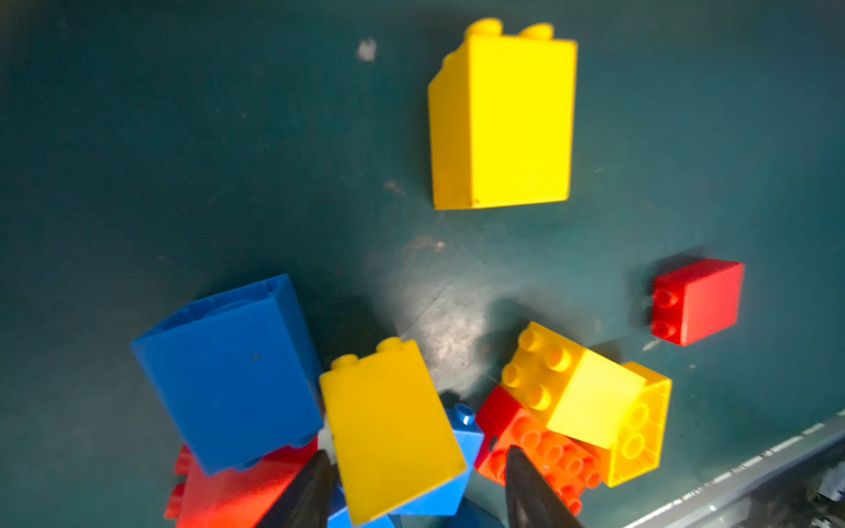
Would a block dropped immediately to the image-right of the blue lego at (227, 358) crowd the space between the blue lego at (227, 358) and the yellow brick at (579, 393)? Answer: yes
Moving the yellow brick at (579, 393) only sideways to close the gap with the blue lego at (227, 358), does it go right or left? Answer: left
Would it be accurate to say the blue lego at (227, 358) is farther from the camera than the red lego at (564, 463)? Answer: no
In a right-to-left scan of the image, is the red lego at (564, 463) met after or before the midpoint? Answer: before
